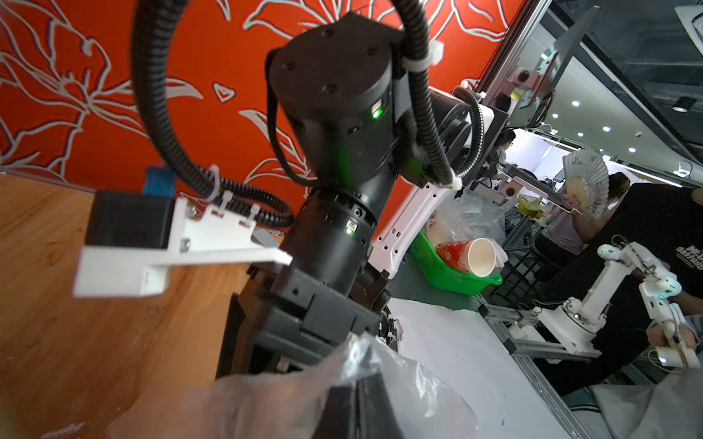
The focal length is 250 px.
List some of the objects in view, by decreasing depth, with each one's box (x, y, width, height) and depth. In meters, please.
green plastic basket: [410, 232, 92, 64], 0.726 m
red paper cup: [436, 238, 60, 39], 0.618 m

